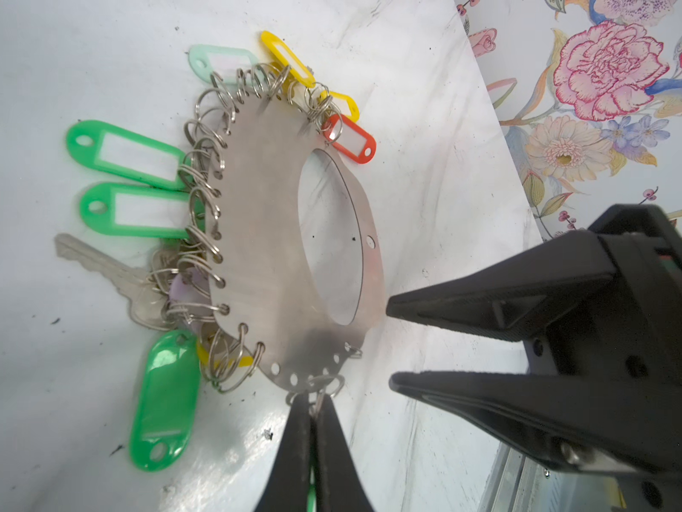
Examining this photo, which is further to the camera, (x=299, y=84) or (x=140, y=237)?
(x=299, y=84)

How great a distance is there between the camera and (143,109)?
0.128m

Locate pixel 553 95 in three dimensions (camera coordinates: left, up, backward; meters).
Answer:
(-0.405, 0.289, -0.589)

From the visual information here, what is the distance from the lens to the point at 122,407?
102 mm

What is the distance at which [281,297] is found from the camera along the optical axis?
12.5 centimetres

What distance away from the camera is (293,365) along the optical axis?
0.116 metres

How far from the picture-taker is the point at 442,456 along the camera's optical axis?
0.765 feet

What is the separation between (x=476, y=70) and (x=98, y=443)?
700 millimetres

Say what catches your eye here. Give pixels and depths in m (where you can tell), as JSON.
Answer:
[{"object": "pale green tag", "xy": [222, 62], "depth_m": 0.166}, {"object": "red-orange tag", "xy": [350, 138], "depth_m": 0.230}, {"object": "keyring", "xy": [262, 248]}]

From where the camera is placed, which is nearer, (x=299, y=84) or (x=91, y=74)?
(x=91, y=74)

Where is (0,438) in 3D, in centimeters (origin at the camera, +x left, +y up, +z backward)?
(10.5, -5.3, -8.0)

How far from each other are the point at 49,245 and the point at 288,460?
0.111 m

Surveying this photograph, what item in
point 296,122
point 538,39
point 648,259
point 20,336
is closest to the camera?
point 20,336

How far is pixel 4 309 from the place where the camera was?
0.278 feet

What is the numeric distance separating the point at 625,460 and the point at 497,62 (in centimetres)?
72.7

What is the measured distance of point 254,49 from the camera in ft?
0.611

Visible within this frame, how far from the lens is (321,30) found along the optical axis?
24.5 cm

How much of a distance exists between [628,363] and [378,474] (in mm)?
141
